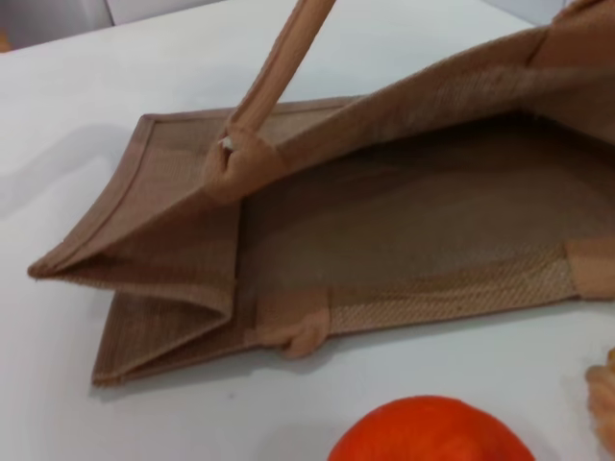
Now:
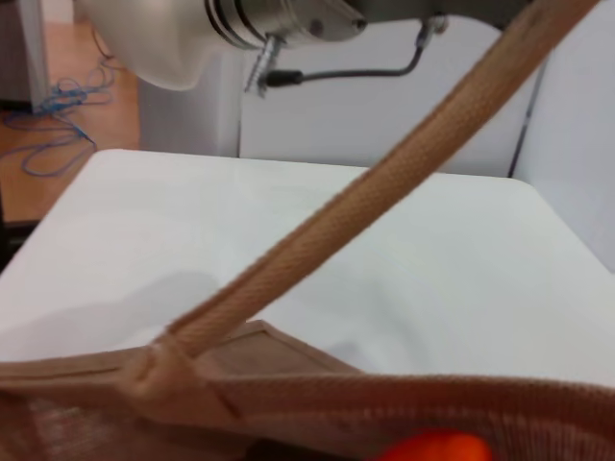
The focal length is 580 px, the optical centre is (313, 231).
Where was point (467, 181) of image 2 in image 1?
out of view
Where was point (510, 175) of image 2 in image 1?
out of view
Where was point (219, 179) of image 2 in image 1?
[102, 46]
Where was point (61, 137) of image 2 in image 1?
out of view
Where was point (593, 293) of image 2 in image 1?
[477, 23]
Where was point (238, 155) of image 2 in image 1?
[113, 23]
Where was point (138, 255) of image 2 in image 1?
[47, 124]
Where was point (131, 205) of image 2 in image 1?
[23, 91]
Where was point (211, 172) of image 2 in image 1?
[93, 43]
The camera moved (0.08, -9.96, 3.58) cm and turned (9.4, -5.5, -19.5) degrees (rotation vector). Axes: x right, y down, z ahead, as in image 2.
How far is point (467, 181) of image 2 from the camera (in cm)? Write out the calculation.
In image 1: out of view, so can't triangulate
Estimated depth ≈ 79.8 cm
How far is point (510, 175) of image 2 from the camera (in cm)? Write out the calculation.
In image 1: out of view, so can't triangulate
Estimated depth ≈ 85.9 cm
